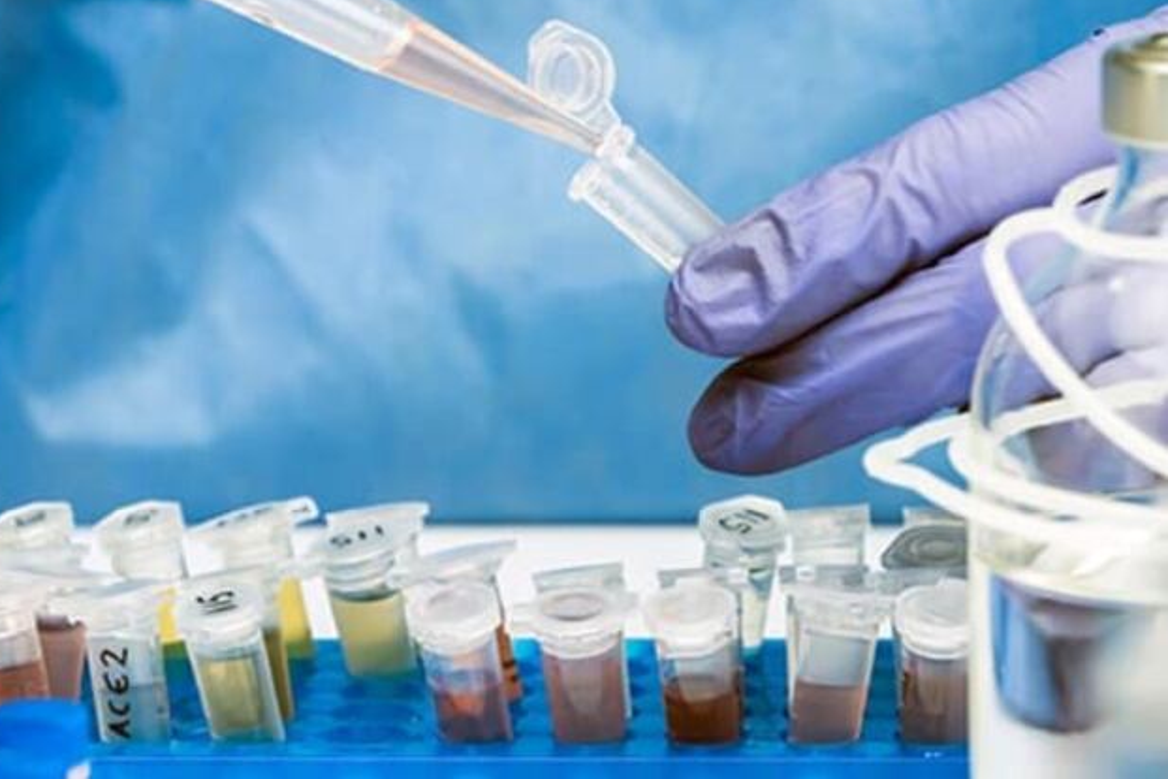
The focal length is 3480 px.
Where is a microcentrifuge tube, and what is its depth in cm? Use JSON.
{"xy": [230, 659], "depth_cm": 59.5}
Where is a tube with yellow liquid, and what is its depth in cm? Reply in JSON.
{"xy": [268, 552], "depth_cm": 63.4}
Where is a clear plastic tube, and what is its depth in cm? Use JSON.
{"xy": [461, 661], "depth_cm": 58.7}
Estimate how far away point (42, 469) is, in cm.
75.6
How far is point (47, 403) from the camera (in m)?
0.751
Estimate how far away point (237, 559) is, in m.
0.633
